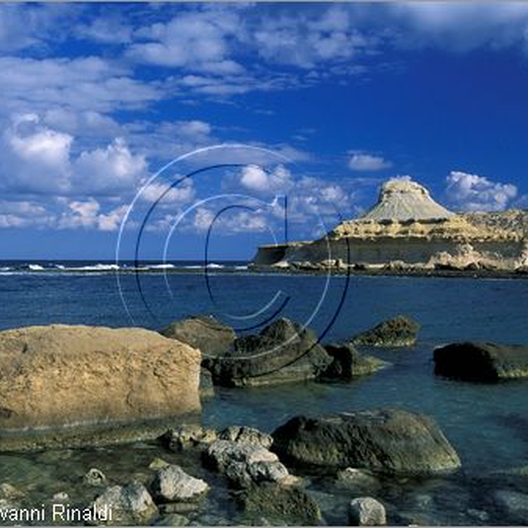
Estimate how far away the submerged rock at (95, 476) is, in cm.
1043.0
